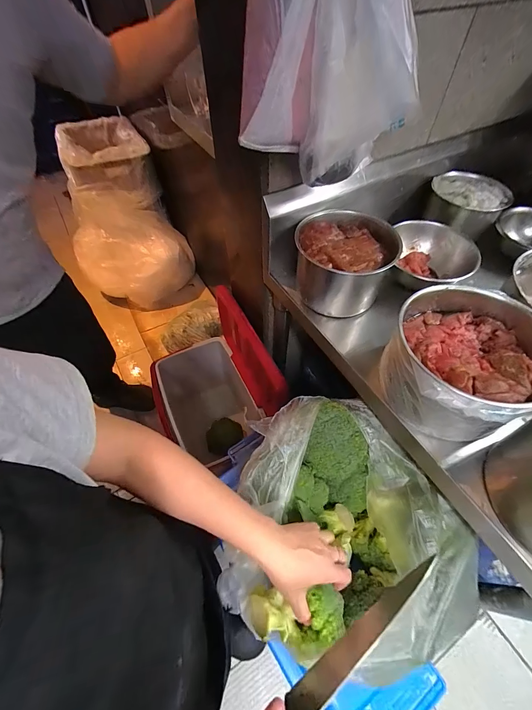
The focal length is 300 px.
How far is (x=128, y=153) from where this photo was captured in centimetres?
139.0

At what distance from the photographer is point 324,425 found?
471 millimetres

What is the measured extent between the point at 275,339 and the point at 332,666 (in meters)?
0.657

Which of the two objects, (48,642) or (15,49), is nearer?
(48,642)

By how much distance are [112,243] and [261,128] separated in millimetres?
1300

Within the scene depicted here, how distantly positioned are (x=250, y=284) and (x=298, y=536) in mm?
1537

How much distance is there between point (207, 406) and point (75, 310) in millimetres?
645

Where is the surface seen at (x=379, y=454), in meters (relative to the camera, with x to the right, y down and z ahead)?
(0.177, 0.155, 0.476)

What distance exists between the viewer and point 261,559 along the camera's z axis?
0.345 metres

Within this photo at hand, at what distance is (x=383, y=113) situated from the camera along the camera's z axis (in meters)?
0.349

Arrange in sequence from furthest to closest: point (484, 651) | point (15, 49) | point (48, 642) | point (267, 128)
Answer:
point (484, 651)
point (15, 49)
point (267, 128)
point (48, 642)

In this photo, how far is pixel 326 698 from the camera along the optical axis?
0.890ft

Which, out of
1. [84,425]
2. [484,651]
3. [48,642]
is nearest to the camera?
[48,642]

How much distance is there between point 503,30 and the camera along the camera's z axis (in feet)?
1.746

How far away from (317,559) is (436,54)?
2.543ft

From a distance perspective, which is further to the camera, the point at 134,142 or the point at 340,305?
the point at 134,142

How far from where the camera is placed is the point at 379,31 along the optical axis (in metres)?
0.303

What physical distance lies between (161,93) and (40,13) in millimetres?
849

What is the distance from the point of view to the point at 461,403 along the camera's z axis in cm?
33.4

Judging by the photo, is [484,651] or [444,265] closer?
[444,265]

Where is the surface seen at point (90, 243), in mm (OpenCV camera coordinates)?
(-866, -546, 1496)

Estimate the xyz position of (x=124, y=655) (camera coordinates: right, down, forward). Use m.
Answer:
(-0.092, 0.195, 0.197)

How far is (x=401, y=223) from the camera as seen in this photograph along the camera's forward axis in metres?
0.610
